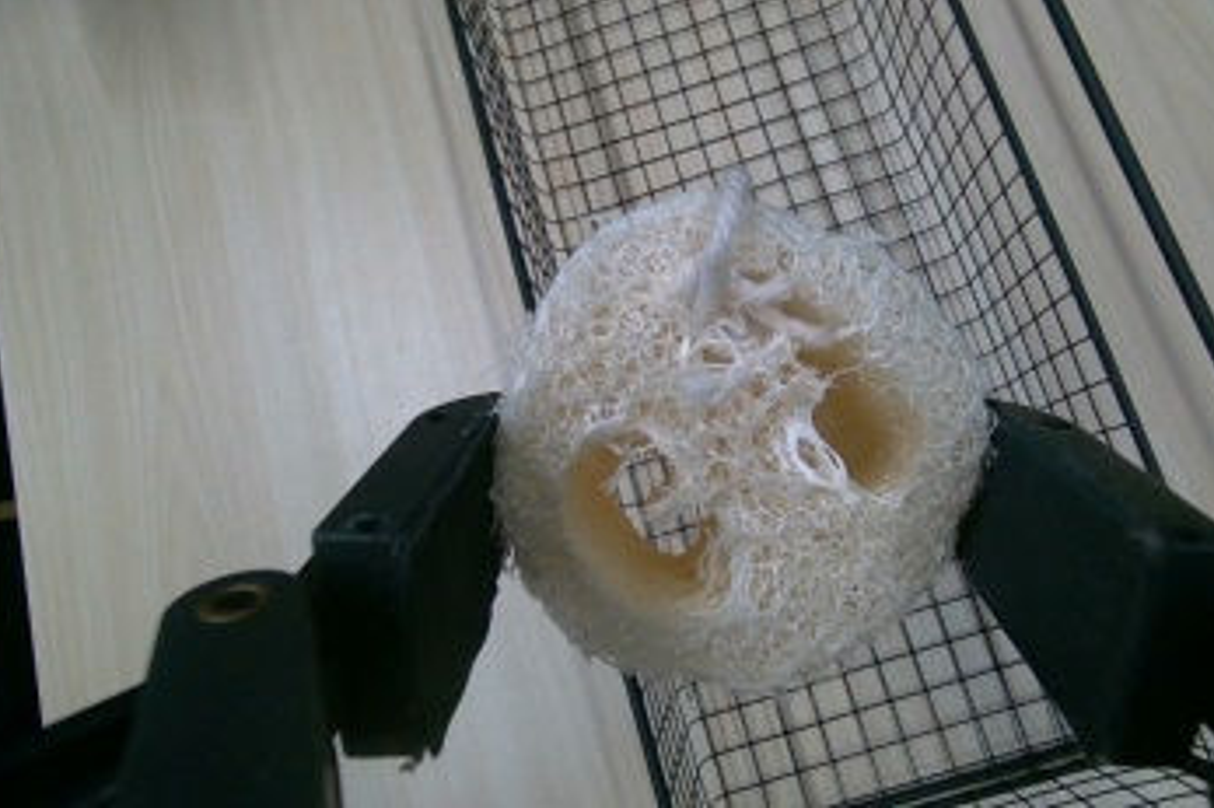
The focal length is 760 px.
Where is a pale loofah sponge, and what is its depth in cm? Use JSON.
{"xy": [746, 365], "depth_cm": 7.6}
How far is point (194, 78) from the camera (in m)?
0.339
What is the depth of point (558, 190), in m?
0.310
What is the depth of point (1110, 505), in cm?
6.8
